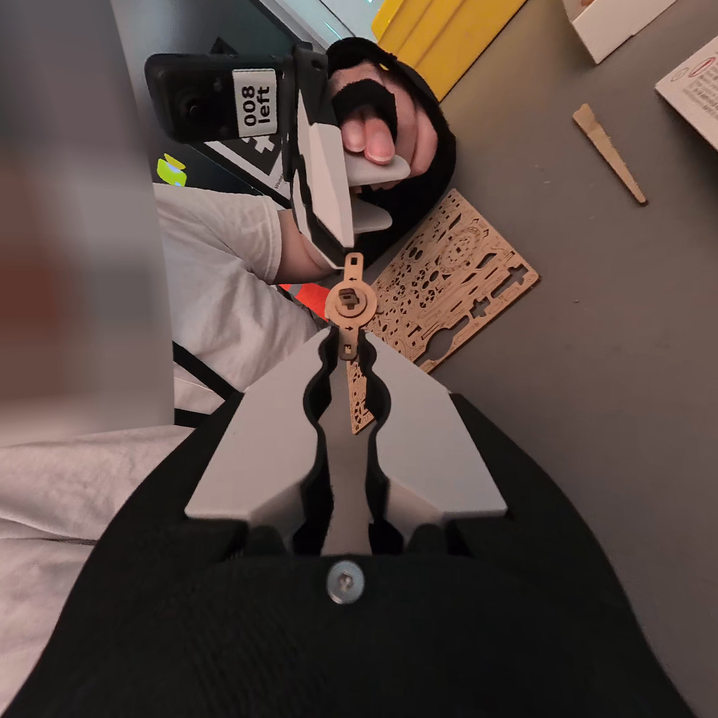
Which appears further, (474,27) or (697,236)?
(474,27)

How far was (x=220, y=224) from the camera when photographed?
370 millimetres

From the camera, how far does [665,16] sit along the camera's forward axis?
0.19 m

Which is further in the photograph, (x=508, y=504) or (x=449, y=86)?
(x=449, y=86)

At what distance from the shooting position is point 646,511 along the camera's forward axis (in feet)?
0.38

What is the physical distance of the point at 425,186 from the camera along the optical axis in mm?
318

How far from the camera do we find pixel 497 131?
0.927ft

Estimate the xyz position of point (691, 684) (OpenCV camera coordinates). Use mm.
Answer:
(92, 90, 93)

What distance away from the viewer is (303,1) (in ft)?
6.52

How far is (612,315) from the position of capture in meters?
0.15

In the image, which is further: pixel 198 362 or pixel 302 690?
pixel 198 362

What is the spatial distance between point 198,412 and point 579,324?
12.21 inches

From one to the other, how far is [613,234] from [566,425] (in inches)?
3.83

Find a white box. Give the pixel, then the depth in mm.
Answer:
[633, 12], 192 mm

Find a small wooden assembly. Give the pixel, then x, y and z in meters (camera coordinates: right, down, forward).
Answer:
[351,302], at (-0.004, -0.027, 0.156)

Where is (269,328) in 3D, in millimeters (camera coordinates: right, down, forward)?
(-102, -34, 362)

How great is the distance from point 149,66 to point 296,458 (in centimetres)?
24.9

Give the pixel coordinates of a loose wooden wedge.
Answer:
(608, 154)

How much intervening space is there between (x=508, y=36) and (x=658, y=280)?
35.8 centimetres

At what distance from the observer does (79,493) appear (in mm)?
239

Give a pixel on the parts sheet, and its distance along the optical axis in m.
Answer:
(458, 288), 0.240 m
